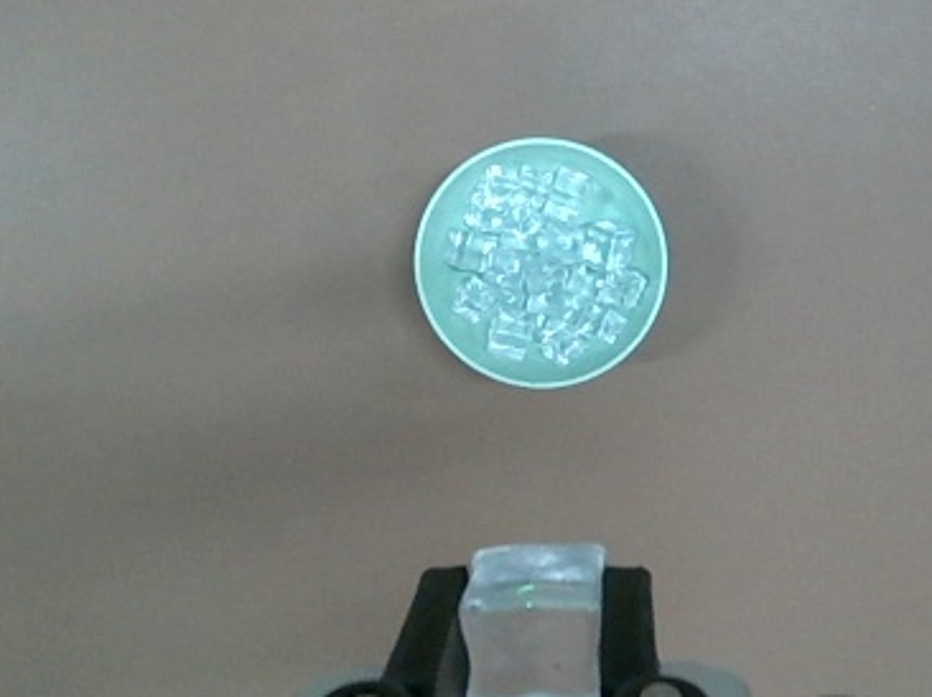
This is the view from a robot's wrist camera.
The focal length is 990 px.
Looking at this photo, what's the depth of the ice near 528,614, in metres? 0.141 metres
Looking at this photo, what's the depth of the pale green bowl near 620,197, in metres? 0.543 metres
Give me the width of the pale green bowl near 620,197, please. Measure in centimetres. 13.5 centimetres
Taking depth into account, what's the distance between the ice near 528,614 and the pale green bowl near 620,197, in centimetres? 41.2 centimetres
